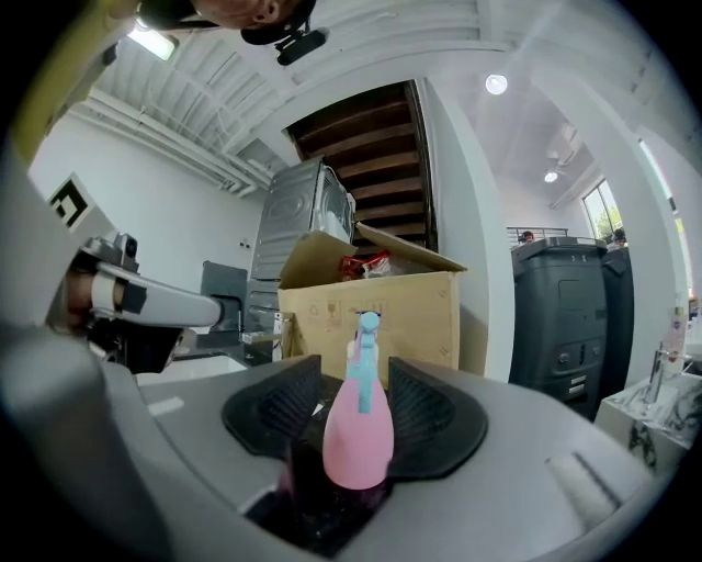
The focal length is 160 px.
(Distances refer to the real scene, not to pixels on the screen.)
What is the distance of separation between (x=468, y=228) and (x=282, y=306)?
2.745ft

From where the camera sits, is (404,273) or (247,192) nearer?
(404,273)

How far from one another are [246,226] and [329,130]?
1.895 meters

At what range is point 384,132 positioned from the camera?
125.1 centimetres

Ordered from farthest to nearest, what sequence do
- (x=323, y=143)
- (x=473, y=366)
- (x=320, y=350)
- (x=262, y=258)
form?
1. (x=323, y=143)
2. (x=262, y=258)
3. (x=473, y=366)
4. (x=320, y=350)

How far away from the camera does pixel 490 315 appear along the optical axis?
43.8 cm

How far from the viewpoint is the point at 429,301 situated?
31.7 centimetres

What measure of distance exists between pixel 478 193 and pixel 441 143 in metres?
0.834

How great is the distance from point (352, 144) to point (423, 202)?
3.155ft

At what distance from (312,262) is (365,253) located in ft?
5.919

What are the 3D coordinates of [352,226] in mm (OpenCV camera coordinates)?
(-5, -414, 1306)

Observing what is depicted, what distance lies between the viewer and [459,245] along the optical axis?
0.894 m

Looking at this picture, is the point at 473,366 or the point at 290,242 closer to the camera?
the point at 473,366

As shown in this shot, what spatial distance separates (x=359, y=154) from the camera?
147.3 centimetres

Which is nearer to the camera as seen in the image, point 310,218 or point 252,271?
point 310,218

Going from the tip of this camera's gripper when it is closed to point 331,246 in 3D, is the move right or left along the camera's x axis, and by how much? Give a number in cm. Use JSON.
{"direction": "left", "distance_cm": 8.2}

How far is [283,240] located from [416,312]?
0.860 m

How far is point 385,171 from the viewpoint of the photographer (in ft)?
5.027

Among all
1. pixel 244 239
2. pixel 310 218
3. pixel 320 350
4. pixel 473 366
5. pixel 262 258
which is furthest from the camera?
pixel 244 239

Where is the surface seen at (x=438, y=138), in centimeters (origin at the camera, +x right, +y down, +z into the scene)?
(69.4, -113.7, 103.0)

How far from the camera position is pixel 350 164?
1.614m

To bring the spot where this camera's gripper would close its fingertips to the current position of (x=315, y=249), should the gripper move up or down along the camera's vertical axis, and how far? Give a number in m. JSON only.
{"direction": "up", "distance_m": 0.156}

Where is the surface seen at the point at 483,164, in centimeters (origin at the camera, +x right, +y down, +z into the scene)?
(53.9, -47.2, 50.0)

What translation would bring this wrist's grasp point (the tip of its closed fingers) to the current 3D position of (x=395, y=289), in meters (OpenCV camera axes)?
(0.097, -0.029, 0.238)

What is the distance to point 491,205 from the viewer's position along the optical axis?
476 millimetres

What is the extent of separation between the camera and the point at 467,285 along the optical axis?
71.5 cm

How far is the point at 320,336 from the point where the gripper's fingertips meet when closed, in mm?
354
